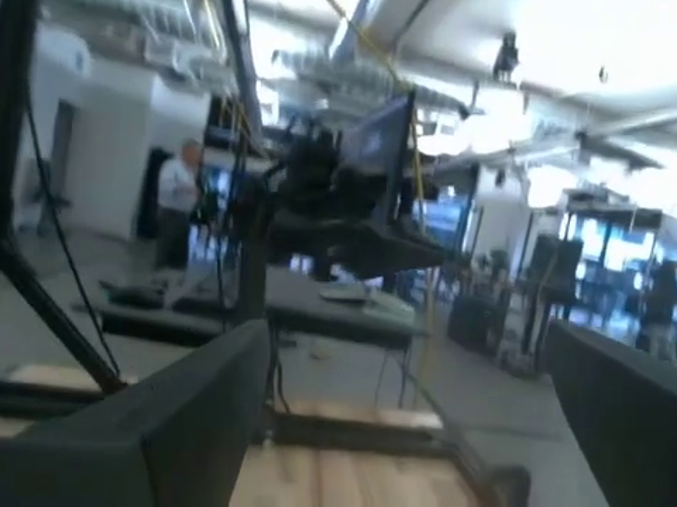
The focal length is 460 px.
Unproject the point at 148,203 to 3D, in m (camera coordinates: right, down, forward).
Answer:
(-1.926, -0.510, 4.813)

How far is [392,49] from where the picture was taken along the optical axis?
4.255 metres

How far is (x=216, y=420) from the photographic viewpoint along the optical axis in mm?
80

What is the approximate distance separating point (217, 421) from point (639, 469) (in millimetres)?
72

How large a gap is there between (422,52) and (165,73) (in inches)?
101.35

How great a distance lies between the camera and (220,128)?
15.657ft

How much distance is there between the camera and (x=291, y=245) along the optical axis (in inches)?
20.39

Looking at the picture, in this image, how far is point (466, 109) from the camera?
4.367m

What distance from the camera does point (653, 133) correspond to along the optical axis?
388.0 cm

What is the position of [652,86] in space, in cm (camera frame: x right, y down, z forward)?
(267.5, -142.7, 368.8)

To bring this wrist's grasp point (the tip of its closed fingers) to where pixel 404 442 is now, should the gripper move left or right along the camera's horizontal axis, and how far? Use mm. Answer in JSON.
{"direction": "right", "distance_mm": 92}

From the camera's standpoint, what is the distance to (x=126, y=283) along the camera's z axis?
1143 mm

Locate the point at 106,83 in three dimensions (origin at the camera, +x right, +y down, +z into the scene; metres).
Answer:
(-2.293, -1.688, 4.702)

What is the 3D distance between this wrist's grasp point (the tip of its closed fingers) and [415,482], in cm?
65.4

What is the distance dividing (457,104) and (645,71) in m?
1.584

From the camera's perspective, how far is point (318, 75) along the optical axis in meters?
4.635

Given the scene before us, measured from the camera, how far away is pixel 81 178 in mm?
4745

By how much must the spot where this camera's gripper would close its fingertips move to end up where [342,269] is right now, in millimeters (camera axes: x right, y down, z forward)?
(-14, -4, 332)

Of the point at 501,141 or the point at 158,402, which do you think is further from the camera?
the point at 501,141

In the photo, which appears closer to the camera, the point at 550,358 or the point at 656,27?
the point at 550,358

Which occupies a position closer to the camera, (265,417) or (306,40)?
(265,417)

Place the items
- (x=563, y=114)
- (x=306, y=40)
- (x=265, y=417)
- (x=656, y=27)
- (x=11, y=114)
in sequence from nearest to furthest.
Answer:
(x=11, y=114)
(x=265, y=417)
(x=656, y=27)
(x=563, y=114)
(x=306, y=40)

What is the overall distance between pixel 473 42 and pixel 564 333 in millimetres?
4334

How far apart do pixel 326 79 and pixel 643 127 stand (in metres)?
3.021

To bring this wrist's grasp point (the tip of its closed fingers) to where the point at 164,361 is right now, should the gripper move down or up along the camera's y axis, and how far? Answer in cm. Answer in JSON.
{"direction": "down", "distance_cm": 20.2}

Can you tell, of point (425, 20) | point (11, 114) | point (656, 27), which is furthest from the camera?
point (425, 20)

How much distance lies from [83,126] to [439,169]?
3.567 meters
